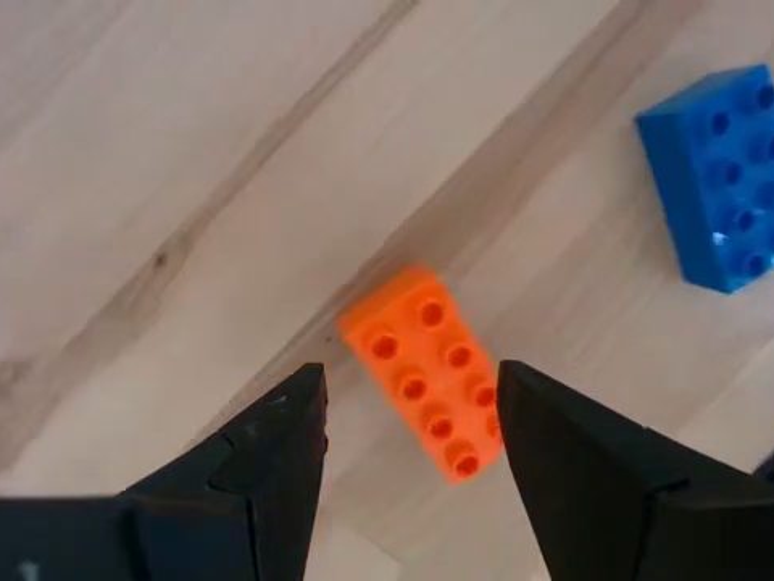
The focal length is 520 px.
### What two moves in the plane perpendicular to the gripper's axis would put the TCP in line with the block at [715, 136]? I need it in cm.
9.5 centimeters right; 4.8 centimeters up.

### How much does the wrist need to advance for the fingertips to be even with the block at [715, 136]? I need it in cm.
6.5 centimeters.

